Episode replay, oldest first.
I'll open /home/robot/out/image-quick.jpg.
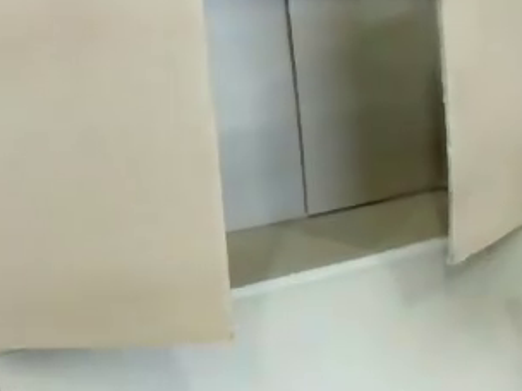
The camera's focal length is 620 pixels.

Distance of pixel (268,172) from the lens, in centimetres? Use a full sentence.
The distance from the camera to pixel (268,172) is 41.9 cm.
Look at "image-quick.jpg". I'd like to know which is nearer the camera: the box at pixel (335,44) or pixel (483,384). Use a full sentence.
Between the box at pixel (335,44) and pixel (483,384), the one more in the foreground is pixel (483,384).
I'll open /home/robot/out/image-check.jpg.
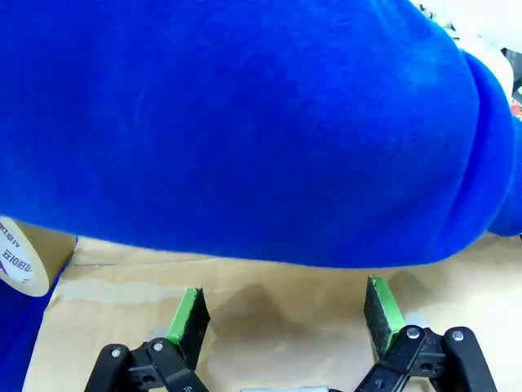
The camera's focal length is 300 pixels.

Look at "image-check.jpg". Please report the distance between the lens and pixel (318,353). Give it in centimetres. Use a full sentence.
As far as I can tell, pixel (318,353) is 13.7 cm from the camera.
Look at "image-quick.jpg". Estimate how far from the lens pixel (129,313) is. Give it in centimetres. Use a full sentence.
Pixel (129,313) lies at roughly 25.2 cm from the camera.
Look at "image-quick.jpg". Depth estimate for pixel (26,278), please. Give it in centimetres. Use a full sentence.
The distance from the camera to pixel (26,278) comes out to 25.0 cm.
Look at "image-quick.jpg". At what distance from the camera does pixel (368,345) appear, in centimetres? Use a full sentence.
The distance from the camera to pixel (368,345) comes out to 33.4 cm.
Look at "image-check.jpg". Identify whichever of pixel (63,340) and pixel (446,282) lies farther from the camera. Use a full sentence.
As for pixel (63,340) and pixel (446,282), the farther away is pixel (63,340).
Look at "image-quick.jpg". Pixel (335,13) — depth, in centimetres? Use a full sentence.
The camera is separated from pixel (335,13) by 42.1 cm.
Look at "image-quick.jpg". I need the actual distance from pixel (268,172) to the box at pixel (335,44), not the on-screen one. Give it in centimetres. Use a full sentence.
The direct distance between pixel (268,172) and the box at pixel (335,44) works out to 10.2 cm.
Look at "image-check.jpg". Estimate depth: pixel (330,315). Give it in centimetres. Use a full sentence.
Pixel (330,315) appears at a camera distance of 15.4 cm.
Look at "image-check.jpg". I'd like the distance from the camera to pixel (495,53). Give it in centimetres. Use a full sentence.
From where the picture was taken, pixel (495,53) is about 39.7 cm away.
